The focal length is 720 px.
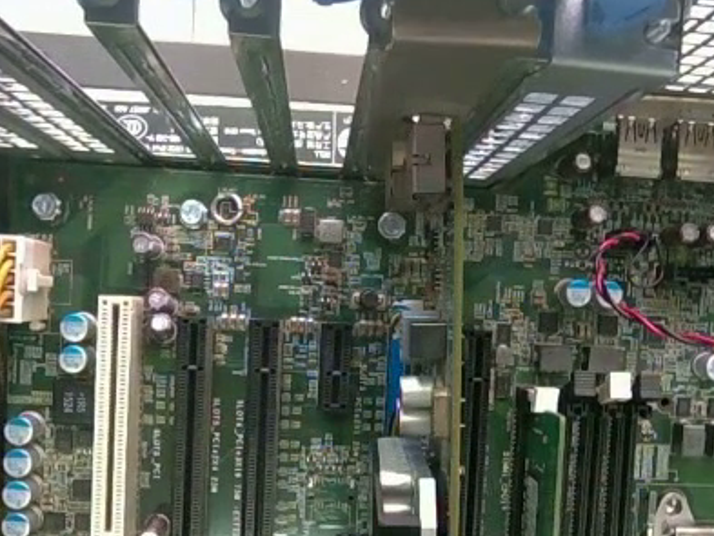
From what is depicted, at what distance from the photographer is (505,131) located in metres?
0.150

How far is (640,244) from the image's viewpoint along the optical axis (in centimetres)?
21.6

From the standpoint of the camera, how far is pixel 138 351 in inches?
8.09

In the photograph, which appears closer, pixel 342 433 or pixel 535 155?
pixel 535 155

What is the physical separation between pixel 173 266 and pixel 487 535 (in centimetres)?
12.4

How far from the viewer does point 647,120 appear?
203 millimetres

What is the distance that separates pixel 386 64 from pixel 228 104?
4.6cm

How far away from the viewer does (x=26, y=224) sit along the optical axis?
0.689ft

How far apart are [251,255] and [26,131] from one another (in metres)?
0.067

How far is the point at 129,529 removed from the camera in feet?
0.653

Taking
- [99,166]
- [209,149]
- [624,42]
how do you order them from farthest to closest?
1. [99,166]
2. [209,149]
3. [624,42]

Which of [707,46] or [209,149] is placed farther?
[209,149]

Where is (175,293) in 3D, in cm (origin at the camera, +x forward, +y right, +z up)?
(21.0, -5.3, -0.8)

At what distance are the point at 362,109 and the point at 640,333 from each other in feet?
0.410

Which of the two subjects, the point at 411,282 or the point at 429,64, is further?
the point at 411,282

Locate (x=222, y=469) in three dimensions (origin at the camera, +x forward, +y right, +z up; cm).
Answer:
(20.8, -4.0, -6.0)

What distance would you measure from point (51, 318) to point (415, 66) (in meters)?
0.143

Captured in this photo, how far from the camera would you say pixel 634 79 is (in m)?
0.113

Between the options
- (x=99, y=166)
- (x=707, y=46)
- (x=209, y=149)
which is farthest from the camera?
(x=99, y=166)

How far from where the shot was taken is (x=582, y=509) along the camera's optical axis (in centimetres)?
21.2

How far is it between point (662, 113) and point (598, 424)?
0.299ft

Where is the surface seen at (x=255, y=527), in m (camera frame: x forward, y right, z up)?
(0.207, -0.030, -0.077)

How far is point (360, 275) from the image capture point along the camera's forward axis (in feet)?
0.703
